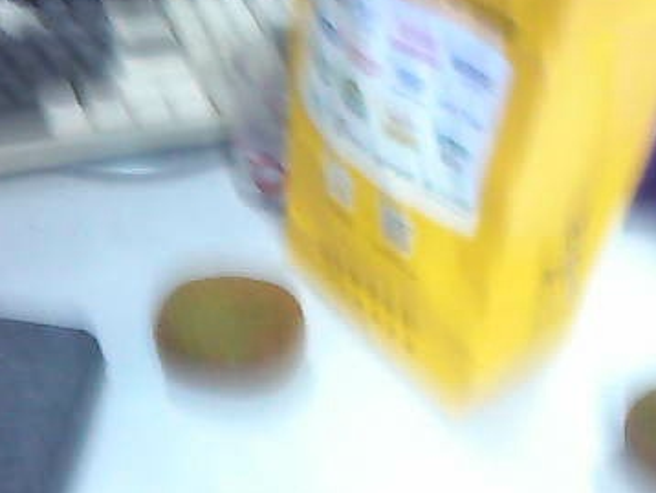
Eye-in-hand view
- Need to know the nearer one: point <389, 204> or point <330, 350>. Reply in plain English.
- When point <389, 204> and point <330, 350> are compared by distance to the camera, the closer is point <389, 204>.
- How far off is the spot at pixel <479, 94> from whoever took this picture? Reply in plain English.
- From the look of it, the spot at pixel <479, 94> is 318 mm from the camera.
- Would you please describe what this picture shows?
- A white tabletop holds a yellow package with a pale printed panel, a rounded brownish-green object, part of a keyboard and a dark flat object, with another brownish object partly in view at the right edge.
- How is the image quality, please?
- Bright but very blurry.
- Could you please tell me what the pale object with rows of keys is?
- It is a computer keyboard.
